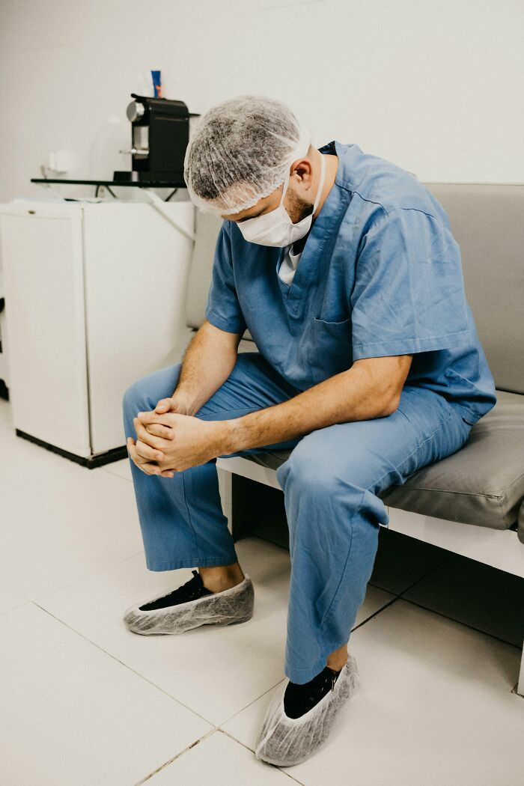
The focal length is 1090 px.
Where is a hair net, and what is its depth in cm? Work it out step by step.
Pixel: (242, 153)
Opposite edges: (192, 200), (289, 109)
Size in pixels = √((289 - 192)² + (200 - 109)²) = 133 px
Physical size ≈ 24.2 cm
Distance from the camera = focal length × physical size / size in pixels = 1090 × 24.2 / 133 = 198.3 cm
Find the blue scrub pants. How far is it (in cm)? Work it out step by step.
Pixel: (310, 497)
Opposite edges: (138, 501), (465, 440)
Size in pixels = √((465 - 138)² + (501 - 440)²) = 333 px
Physical size ≈ 59.4 cm
Distance from the camera = focal length × physical size / size in pixels = 1090 × 59.4 / 333 = 194.4 cm
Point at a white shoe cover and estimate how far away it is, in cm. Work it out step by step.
Pixel: (194, 612)
Opposite edges: (126, 625), (254, 598)
Size in pixels = √((254 - 126)² + (625 - 598)²) = 131 px
Physical size ≈ 27.0 cm
Distance from the camera = focal length × physical size / size in pixels = 1090 × 27.0 / 131 = 224.7 cm
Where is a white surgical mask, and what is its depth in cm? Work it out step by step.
Pixel: (281, 220)
Opposite edges: (248, 242), (326, 174)
Size in pixels = √((326 - 248)² + (242 - 174)²) = 103 px
Physical size ≈ 19.5 cm
Distance from the camera = focal length × physical size / size in pixels = 1090 × 19.5 / 103 = 206.4 cm
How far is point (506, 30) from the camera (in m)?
2.554
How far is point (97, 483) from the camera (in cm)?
301.1
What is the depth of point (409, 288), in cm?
195.1
